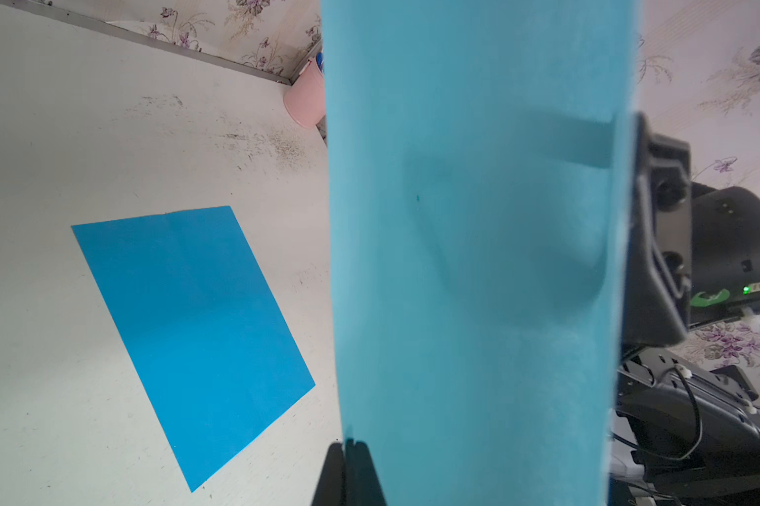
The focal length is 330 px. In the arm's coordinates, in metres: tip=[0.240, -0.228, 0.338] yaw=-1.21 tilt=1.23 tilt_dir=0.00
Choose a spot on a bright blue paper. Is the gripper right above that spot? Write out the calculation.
Bright blue paper: pixel (222, 369)
Where the gripper would land: (80, 500)
Offset right in the picture ~ 0.100 m
Offset up in the picture ~ 0.133 m
Picture right, in the arm's axes = (cos(yaw), sin(yaw)) = (cos(-1.21), sin(-1.21)) = (0.353, -0.936)
Picture up, in the arm's axes = (-sin(yaw), cos(yaw)) = (0.936, 0.353)
Move = offset right * picture right + offset up * picture up = 0.100 * (0.353, -0.936) + 0.133 * (0.936, 0.353) = (0.160, -0.047) m
Target = tip + move = (0.240, -0.228) + (0.160, -0.047) = (0.400, -0.275) m
Distance to move = sqrt(0.160**2 + (-0.047)**2) = 0.167 m
Lined up (within 0.02 m)? 0.167 >= 0.02, so no
